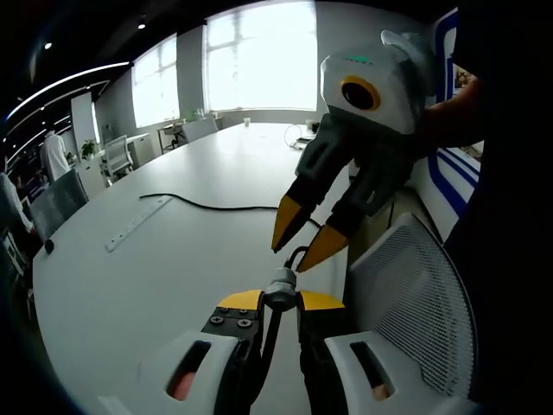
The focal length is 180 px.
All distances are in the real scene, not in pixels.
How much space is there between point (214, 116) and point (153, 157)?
163.9 centimetres

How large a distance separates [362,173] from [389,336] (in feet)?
0.737

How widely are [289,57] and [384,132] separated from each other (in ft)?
8.832

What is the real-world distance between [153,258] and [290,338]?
34.4 centimetres

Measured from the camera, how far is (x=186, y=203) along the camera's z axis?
1.760ft

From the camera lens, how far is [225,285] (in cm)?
30.6

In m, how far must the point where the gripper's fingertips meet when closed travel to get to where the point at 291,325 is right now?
0.180

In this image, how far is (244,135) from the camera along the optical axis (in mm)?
1370

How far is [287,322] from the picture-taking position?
0.823 ft

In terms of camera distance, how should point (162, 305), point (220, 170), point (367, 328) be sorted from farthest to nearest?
point (220, 170)
point (162, 305)
point (367, 328)

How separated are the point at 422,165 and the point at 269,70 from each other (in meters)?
2.510

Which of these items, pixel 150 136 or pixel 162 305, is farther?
pixel 150 136

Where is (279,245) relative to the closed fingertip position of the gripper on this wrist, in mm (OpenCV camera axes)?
(-3, -27, 43)

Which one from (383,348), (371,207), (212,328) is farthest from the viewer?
(371,207)

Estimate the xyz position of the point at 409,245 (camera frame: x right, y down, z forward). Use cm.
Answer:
(18.8, 5.1, 21.4)

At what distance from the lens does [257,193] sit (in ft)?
1.913

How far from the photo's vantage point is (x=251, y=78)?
2.190 metres

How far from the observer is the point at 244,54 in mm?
2009

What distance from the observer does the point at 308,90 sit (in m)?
2.061

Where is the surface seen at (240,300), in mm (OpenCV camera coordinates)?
(-22, 51, 93)

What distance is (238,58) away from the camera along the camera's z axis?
2057 mm

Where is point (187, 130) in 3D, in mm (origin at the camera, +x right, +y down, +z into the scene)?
(-819, -698, 1368)

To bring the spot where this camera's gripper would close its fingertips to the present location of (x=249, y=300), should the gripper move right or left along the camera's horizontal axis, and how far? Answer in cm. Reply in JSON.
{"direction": "left", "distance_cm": 2.1}

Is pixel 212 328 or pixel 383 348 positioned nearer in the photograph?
pixel 383 348

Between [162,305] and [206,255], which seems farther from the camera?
[206,255]

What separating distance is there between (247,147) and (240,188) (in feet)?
1.782

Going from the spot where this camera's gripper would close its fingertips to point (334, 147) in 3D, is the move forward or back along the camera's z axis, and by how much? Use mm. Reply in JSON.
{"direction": "forward", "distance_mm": 27}
